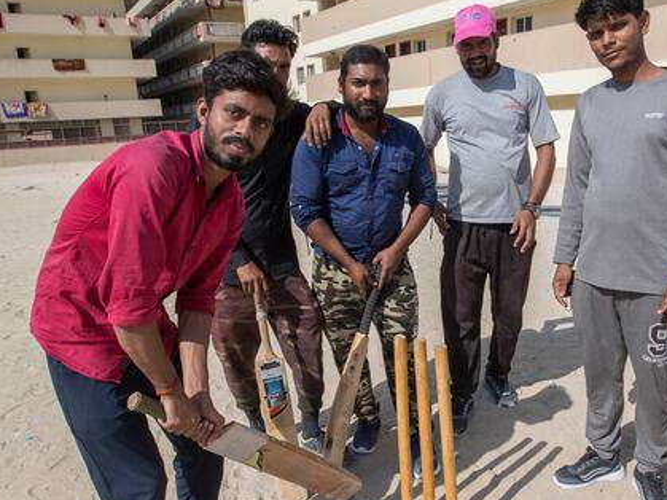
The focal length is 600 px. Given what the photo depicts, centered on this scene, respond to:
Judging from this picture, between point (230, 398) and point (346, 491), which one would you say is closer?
point (346, 491)

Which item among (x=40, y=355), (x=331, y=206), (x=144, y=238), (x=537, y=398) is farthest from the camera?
(x=40, y=355)

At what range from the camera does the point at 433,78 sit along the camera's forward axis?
70.6 ft

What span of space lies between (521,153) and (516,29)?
17812 mm

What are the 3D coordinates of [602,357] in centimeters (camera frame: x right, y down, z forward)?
(135, 54, 281)

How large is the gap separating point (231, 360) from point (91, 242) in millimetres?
1544

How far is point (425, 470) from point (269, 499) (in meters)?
1.09

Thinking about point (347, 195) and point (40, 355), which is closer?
point (347, 195)

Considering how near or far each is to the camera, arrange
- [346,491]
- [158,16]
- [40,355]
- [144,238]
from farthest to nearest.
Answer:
[158,16], [40,355], [346,491], [144,238]

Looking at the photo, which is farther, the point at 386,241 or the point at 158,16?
the point at 158,16

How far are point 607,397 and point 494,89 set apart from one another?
1.91 m

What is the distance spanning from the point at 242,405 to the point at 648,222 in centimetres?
242

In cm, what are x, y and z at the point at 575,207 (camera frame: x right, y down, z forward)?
(126, -22, 297)

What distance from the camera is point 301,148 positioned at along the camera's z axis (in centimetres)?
321

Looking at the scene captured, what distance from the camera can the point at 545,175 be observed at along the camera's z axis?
3527 millimetres

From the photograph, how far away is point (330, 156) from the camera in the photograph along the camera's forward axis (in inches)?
126

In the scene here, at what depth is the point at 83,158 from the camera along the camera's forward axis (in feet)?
107

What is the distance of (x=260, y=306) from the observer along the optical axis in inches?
130

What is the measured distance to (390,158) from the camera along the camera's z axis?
321 centimetres

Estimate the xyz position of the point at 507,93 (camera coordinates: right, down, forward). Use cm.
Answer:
(106, -95, 357)

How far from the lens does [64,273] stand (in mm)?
2079

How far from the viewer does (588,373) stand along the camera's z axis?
9.57 ft

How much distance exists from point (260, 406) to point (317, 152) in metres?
1.50
